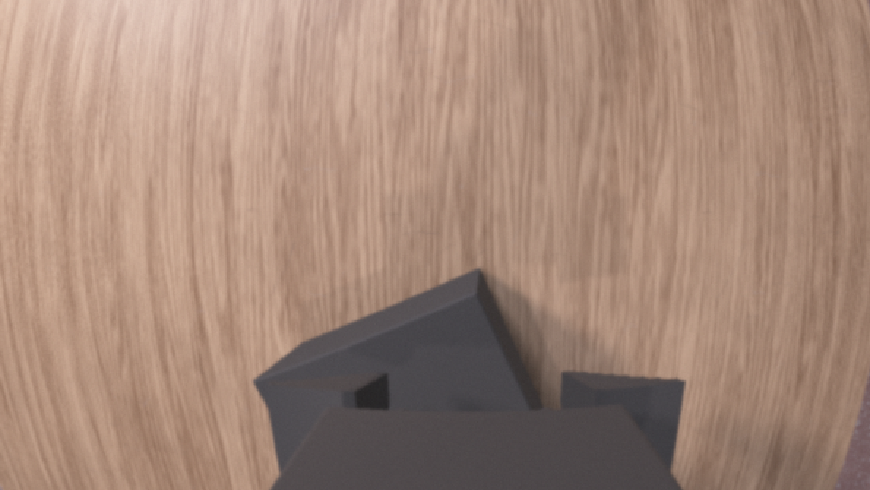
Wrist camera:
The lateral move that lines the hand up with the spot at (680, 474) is 13 cm right.
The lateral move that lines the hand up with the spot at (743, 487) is 18 cm right.
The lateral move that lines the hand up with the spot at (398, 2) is 4 cm left.
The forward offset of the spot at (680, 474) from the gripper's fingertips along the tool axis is 7 cm.
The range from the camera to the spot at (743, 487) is 22 cm.
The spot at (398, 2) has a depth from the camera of 22 cm.
